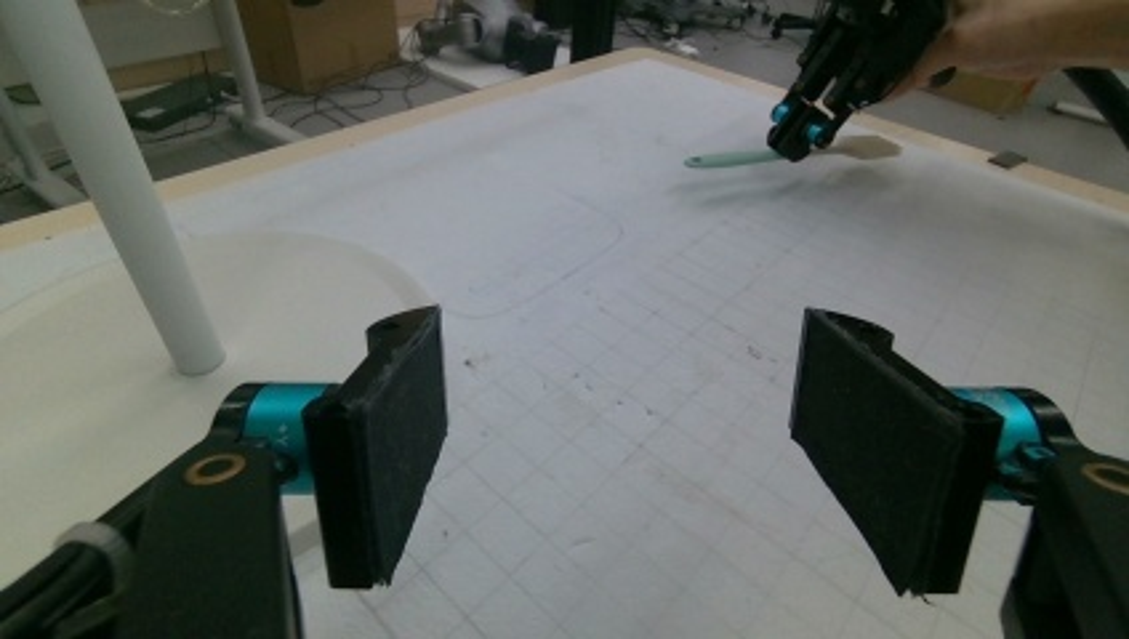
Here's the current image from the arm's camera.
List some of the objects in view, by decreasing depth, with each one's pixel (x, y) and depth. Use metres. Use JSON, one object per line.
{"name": "cardboard box", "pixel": [997, 97], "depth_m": 2.560}
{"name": "cardboard box", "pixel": [299, 49], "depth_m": 2.079}
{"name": "white pole", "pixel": [232, 46], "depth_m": 1.641}
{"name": "green spatula", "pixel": [858, 147], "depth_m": 0.522}
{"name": "white round base", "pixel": [94, 403], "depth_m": 0.228}
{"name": "white pole", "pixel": [49, 38], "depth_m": 0.163}

